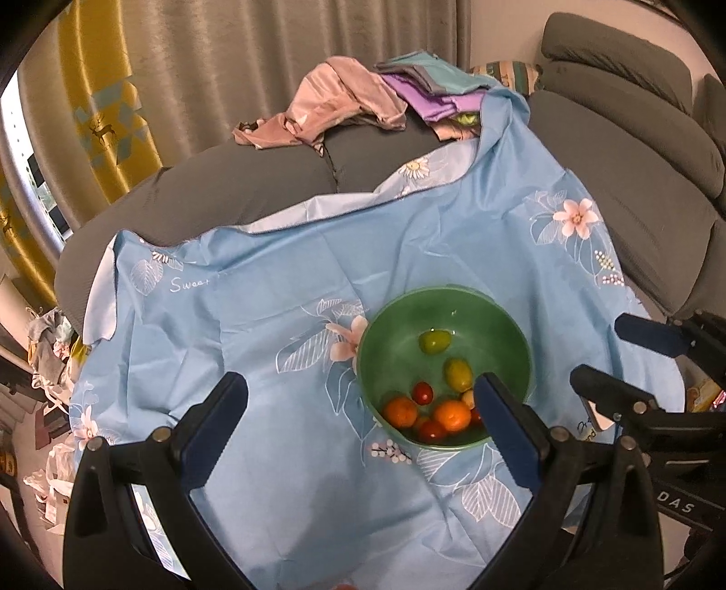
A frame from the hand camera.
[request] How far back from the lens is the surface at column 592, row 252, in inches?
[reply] 17.5 in
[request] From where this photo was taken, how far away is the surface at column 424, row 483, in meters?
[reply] 0.246 m
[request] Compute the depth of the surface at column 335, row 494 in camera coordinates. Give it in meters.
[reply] 0.270 m
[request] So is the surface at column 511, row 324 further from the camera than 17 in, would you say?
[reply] Nope
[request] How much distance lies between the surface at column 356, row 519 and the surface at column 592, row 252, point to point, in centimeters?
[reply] 64.5 cm
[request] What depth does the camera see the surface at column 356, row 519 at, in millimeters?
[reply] 246 mm
